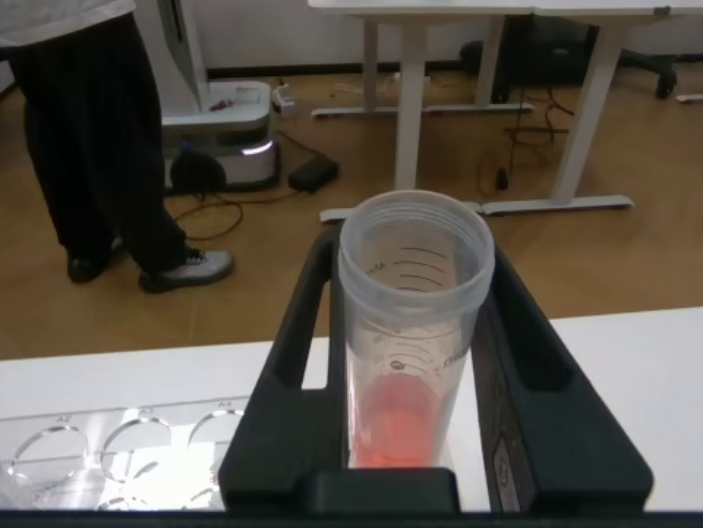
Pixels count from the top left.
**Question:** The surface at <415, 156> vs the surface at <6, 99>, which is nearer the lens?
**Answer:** In the depth comparison of the surface at <415, 156> and the surface at <6, 99>, the closer one is the surface at <415, 156>.

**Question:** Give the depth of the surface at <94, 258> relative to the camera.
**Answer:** The camera sees the surface at <94, 258> at a depth of 1.45 metres.

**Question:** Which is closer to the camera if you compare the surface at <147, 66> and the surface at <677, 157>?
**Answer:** Comparing how far the surface at <147, 66> and the surface at <677, 157> are from the camera, the nearer is the surface at <147, 66>.

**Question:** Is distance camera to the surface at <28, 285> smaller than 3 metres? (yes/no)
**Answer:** Yes.

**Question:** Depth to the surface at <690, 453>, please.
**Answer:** Looking through the camera, the surface at <690, 453> is about 0.27 metres away.

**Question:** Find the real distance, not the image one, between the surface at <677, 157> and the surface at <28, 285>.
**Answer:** Going straight from the surface at <677, 157> to the surface at <28, 285> covers 2.59 metres.

